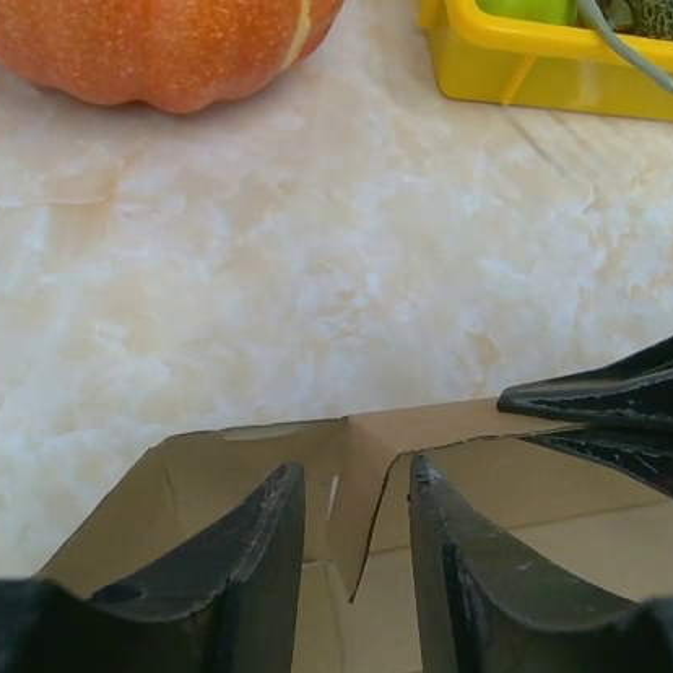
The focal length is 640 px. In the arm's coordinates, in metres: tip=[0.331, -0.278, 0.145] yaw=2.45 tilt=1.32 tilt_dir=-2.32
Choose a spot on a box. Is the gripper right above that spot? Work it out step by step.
Box: pixel (605, 527)
Spot straight below the gripper: (286, 567)
Error right in the picture ~ 0.148 m
Error up in the picture ~ 0.024 m
Picture right, in the arm's axes = (cos(yaw), sin(yaw)) = (cos(2.45), sin(2.45)) = (-0.770, 0.638)
Picture up, in the arm's axes = (-sin(yaw), cos(yaw)) = (-0.638, -0.770)
Move = error right * picture right + error up * picture up = 0.148 * (-0.770, 0.638) + 0.024 * (-0.638, -0.770) = (-0.129, 0.076) m
Goal = tip + move = (0.331, -0.278) + (-0.129, 0.076) = (0.202, -0.202) m
Length of the move = sqrt((-0.129)**2 + 0.076**2) = 0.150 m
Lined up (within 0.02 m)? 0.150 >= 0.02, so no
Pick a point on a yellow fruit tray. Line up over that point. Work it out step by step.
Yellow fruit tray: pixel (503, 60)
Spot straight below the gripper: (286, 567)
Error right in the picture ~ 0.103 m
Error up in the picture ~ 0.274 m
Picture right, in the arm's axes = (cos(yaw), sin(yaw)) = (cos(2.45), sin(2.45)) = (-0.770, 0.638)
Picture up, in the arm's axes = (-sin(yaw), cos(yaw)) = (-0.638, -0.770)
Move = error right * picture right + error up * picture up = 0.103 * (-0.770, 0.638) + 0.274 * (-0.638, -0.770) = (-0.254, -0.145) m
Goal = tip + move = (0.331, -0.278) + (-0.254, -0.145) = (0.077, -0.423) m
Length of the move = sqrt((-0.254)**2 + (-0.145)**2) = 0.292 m
Already lined up (within 0.02 m)? 0.292 >= 0.02, so no
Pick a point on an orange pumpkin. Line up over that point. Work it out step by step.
Orange pumpkin: pixel (178, 56)
Spot straight below the gripper: (286, 567)
Error right in the picture ~ -0.066 m
Error up in the picture ~ 0.196 m
Picture right, in the arm's axes = (cos(yaw), sin(yaw)) = (cos(2.45), sin(2.45)) = (-0.770, 0.638)
Picture up, in the arm's axes = (-sin(yaw), cos(yaw)) = (-0.638, -0.770)
Move = error right * picture right + error up * picture up = -0.066 * (-0.770, 0.638) + 0.196 * (-0.638, -0.770) = (-0.074, -0.193) m
Goal = tip + move = (0.331, -0.278) + (-0.074, -0.193) = (0.257, -0.471) m
Length of the move = sqrt((-0.074)**2 + (-0.193)**2) = 0.207 m
Already lined up (within 0.02 m)? 0.207 >= 0.02, so no
